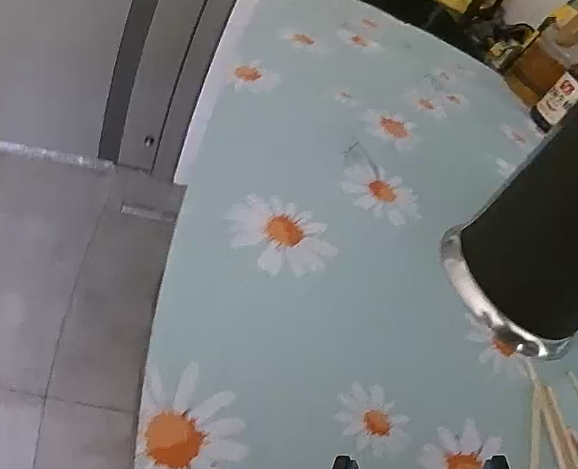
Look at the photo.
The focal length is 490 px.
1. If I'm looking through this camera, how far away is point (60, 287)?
118.7 centimeters
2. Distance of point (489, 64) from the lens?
78.9 centimeters
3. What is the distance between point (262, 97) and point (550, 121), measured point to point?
46.6 centimeters
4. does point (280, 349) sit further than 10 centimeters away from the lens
Yes
